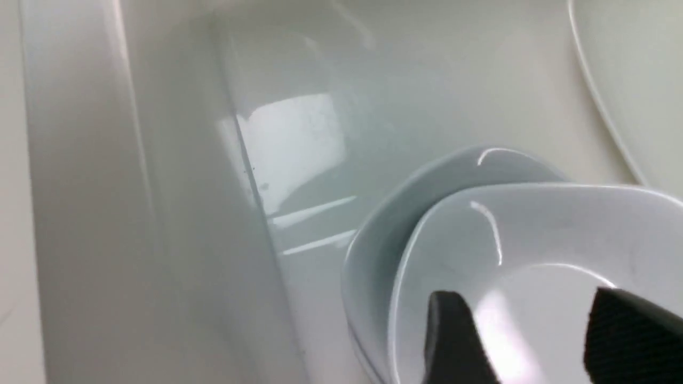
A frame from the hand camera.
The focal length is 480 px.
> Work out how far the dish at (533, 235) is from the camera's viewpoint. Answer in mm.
217 mm.
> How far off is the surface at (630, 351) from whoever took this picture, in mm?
94 mm.
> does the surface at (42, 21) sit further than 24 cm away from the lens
Yes.
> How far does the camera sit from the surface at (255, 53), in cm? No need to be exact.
30 cm.
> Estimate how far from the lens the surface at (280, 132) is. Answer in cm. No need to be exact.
27 cm.
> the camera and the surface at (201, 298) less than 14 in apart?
Yes.
